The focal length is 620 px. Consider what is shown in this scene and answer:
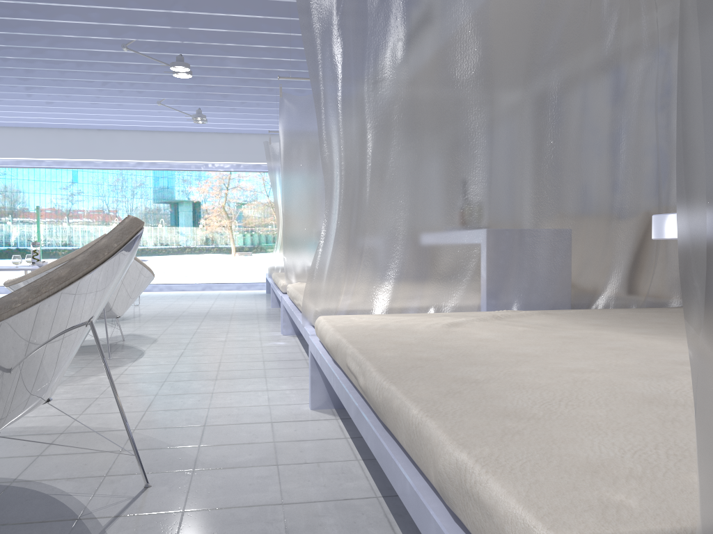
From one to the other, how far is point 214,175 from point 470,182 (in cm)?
920

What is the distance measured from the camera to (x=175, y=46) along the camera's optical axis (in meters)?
5.65

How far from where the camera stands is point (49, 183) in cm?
1077

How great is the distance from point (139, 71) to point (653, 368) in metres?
6.15

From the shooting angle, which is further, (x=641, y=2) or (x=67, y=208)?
(x=67, y=208)

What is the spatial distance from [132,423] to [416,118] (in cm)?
167

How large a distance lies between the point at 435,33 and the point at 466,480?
7.53 ft

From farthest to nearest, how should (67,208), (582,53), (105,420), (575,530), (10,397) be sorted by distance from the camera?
(67,208) → (582,53) → (105,420) → (10,397) → (575,530)

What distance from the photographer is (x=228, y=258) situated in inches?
446

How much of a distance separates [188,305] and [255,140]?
3.43 meters

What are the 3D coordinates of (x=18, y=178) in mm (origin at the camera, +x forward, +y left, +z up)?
(10681, 5847, 1536)

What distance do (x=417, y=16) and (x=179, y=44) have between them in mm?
3731

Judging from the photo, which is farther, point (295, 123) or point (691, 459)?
point (295, 123)

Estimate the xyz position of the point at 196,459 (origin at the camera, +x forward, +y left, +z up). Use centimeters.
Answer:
(195, 51, -61)

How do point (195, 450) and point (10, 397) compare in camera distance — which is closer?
point (10, 397)

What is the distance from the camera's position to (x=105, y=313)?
3787 mm

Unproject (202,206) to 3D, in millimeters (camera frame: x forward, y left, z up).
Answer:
(11227, 2804, 1108)

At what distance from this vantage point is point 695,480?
697mm

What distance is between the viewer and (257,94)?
716 cm

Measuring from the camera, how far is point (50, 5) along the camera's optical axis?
481 cm

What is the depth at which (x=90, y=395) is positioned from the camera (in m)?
2.81

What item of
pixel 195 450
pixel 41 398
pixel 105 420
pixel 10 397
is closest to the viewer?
pixel 10 397

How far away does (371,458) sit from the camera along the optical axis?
1.95m
